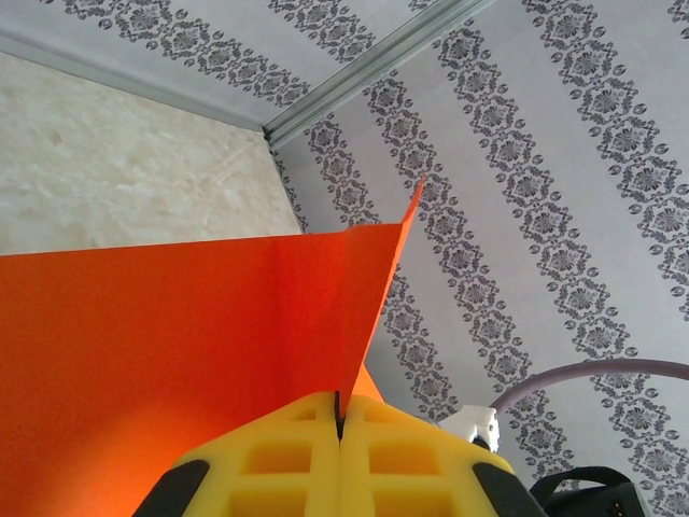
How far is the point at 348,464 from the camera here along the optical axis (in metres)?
0.063

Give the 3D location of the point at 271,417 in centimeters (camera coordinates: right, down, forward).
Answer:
(-1.2, 2.9, 7.9)

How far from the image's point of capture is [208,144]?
59.5 centimetres

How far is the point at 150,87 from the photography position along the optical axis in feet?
1.773

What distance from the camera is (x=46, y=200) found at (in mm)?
365

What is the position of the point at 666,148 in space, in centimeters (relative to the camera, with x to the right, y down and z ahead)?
(42.6, -14.7, 54.2)

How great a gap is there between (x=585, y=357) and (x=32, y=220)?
68.0cm

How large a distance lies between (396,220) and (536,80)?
29.3 cm

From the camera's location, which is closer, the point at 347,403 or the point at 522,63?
the point at 347,403

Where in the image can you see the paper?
[183,345]

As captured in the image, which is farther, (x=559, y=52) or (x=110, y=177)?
(x=559, y=52)

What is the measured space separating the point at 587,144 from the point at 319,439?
653 mm

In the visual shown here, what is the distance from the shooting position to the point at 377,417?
3.15 inches

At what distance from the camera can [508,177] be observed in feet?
2.090

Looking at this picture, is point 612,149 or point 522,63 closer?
point 612,149

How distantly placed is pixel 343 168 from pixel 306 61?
188 mm

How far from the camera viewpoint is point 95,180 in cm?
41.4

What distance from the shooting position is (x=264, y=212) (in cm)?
64.2
